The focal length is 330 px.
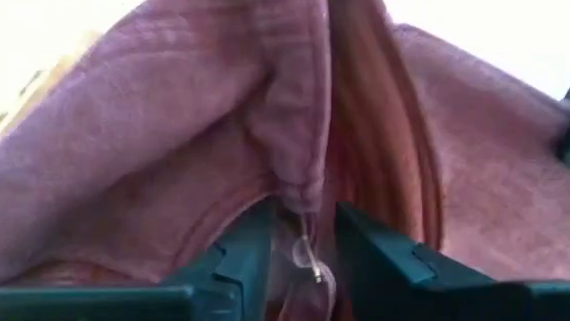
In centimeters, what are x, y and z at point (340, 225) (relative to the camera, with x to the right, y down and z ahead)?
(1.6, 1.9, 9.6)

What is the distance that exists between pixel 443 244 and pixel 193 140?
83mm

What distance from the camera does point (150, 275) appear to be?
98 mm

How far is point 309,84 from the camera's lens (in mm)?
97

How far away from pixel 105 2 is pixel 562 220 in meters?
0.161

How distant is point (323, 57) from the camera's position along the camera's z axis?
0.097 m

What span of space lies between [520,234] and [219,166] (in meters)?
0.094

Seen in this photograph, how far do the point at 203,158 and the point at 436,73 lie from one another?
7.8 centimetres

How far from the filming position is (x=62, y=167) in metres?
0.085

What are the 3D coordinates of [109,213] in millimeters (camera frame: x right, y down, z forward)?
(-52, 16, 97)

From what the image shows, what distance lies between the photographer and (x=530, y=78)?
0.176 m

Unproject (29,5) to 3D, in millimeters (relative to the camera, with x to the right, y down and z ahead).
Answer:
(-84, -51, 105)

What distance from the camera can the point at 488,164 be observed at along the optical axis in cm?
10.3

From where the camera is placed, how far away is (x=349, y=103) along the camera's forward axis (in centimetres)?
10.5

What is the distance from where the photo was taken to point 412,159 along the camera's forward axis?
10.2 cm

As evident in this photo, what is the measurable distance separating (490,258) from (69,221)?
12.5 cm

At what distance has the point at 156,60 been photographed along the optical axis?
0.303 ft

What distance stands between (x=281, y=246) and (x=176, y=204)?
0.035 m
